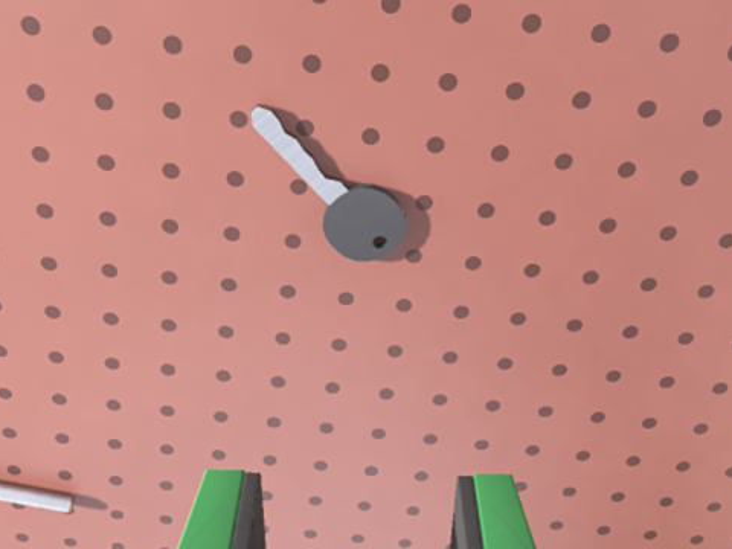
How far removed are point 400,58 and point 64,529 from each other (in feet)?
0.66

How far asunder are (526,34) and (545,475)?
0.481 feet

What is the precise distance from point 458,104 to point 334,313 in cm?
7.1

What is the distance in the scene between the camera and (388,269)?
0.23 m

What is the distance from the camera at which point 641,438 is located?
0.27 metres

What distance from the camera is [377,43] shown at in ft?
0.66

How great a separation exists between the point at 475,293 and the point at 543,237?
0.083 ft

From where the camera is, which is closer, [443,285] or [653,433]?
[443,285]

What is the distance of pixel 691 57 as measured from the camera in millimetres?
201

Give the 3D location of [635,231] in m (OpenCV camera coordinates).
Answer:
(0.072, -0.012, 0.227)

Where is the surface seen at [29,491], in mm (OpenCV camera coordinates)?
(-111, 72, 277)

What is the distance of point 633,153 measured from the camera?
0.703 ft

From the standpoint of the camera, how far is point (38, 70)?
20.4 centimetres

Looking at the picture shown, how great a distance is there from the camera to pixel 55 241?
0.753 ft

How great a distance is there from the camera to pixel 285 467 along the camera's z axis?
0.28m

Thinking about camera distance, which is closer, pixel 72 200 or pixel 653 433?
pixel 72 200

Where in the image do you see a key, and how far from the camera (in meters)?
[346,205], 0.219 meters
